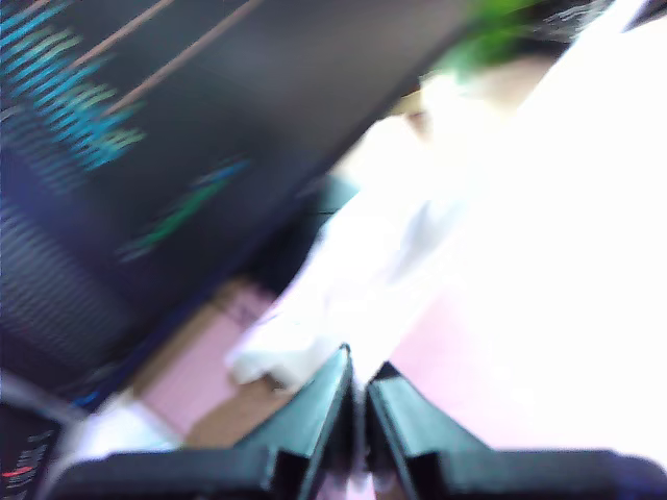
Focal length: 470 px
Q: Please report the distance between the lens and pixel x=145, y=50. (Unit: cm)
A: 29.4cm.
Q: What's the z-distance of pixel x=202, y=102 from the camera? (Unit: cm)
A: 33.5cm.
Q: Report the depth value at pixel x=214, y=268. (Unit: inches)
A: 16.2in.
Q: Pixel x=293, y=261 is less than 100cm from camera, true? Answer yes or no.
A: Yes.
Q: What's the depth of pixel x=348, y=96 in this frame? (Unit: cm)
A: 43.7cm.
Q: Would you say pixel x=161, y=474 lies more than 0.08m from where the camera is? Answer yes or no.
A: No.
